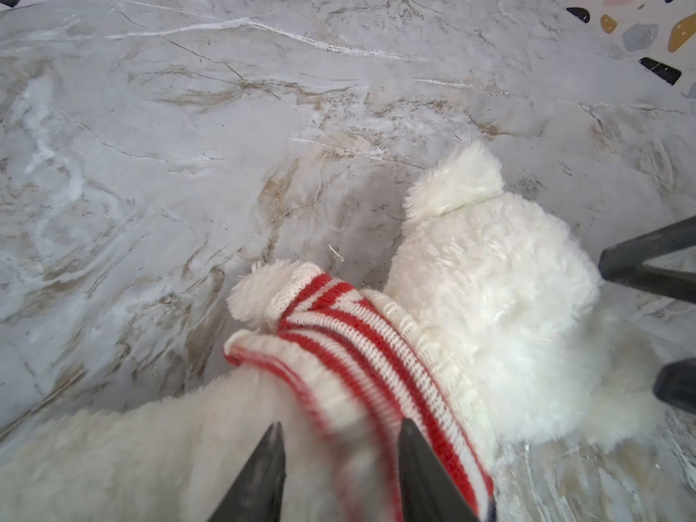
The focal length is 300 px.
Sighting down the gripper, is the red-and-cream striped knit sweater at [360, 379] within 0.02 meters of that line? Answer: yes
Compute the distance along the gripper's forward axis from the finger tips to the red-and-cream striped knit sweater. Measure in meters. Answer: 0.02
